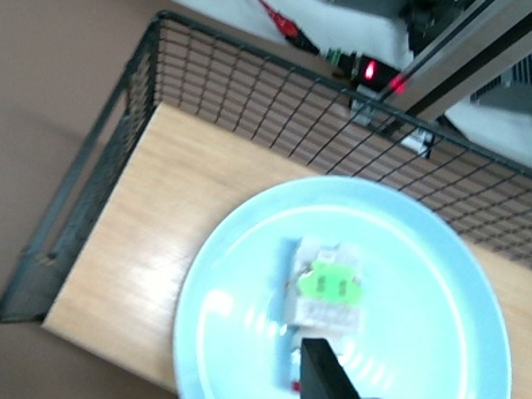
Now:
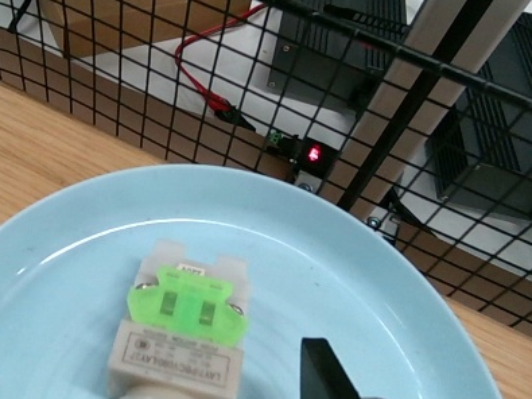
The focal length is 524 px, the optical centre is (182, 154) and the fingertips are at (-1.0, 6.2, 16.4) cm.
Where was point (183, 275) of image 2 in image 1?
[326, 264]
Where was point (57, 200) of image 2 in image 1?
[237, 212]
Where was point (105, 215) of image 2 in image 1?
[262, 210]
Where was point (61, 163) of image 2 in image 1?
[220, 169]
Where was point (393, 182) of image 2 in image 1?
[442, 115]
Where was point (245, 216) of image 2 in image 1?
[349, 201]
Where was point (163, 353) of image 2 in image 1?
[322, 313]
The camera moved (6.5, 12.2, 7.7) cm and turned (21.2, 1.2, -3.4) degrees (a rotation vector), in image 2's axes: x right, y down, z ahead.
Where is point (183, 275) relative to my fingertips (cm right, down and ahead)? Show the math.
Same point in image 1: (326, 264)
Lens distortion: small
With the camera's turn undone = (326, 264) rotated by (-21.2, -1.2, 3.4) degrees = (323, 504)
Disparity in y = 504 - 275 = 229 px
Pixels from centre = 504 - 154 = 350 px
Depth = (focal length * move down - pixels from centre * move ahead) / disparity = (524 * 12.2 - 350 * 7.7) / 229 = (6392.8 - 2695) / 229 = 3697.8 / 229 = 16.1 cm
Right of the camera = (x - centre x) * depth / focal length = (183 - 182) * 16.1 / 524 = 0.0 cm
Down from the camera = (y - centre y) * depth / focal length = (275 - 154) * 16.1 / 524 = 3.7 cm
From the fingertips = (right, down, depth) - fingertips = (0.0, 3.7, 16.1) - (-1.0, 6.2, 16.4) = (1.0, -2.5, -0.3) cm
Would closing now pinch that exact spot? no
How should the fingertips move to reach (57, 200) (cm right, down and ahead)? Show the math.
Same point in image 1: (237, 212)
Lens distortion: small
With the camera's turn undone = (237, 212) rotated by (-21.2, -1.2, 3.4) degrees = (222, 430)
Disparity in y = 430 - 200 = 230 px
Pixels from centre = 430 - 154 = 276 px
Depth = (focal length * move down - pixels from centre * move ahead) / disparity = (524 * 12.2 - 276 * 7.7) / 230 = (6392.8 - 2125.2) / 230 = 4267.6 / 230 = 18.6 cm
Right of the camera = (x - centre x) * depth / focal length = (57 - 182) * 18.6 / 524 = -4.4 cm
Down from the camera = (y - centre y) * depth / focal length = (200 - 154) * 18.6 / 524 = 1.6 cm
From the fingertips = (right, down, depth) - fingertips = (-4.4, 1.6, 18.6) - (-1.0, 6.2, 16.4) = (-3.4, -4.6, 2.2) cm
Would closing now pinch that exact spot? no
